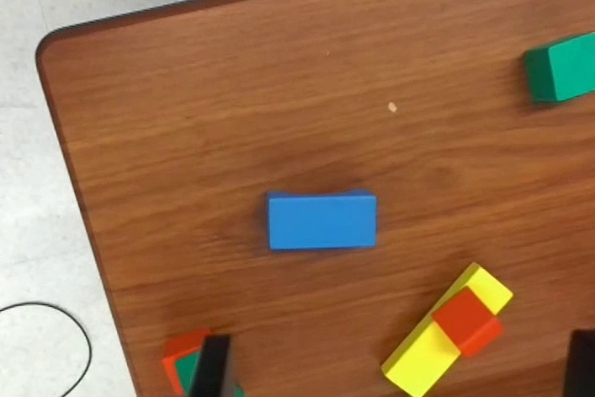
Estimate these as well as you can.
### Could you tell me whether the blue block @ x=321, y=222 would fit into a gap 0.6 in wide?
no

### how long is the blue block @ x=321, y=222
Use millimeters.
64 mm

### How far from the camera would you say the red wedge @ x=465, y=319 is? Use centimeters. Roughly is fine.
38 cm

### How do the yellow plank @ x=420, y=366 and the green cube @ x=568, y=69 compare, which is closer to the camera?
the green cube

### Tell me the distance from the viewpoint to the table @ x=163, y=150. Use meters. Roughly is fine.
0.37 m

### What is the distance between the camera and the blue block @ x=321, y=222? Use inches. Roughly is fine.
14 in

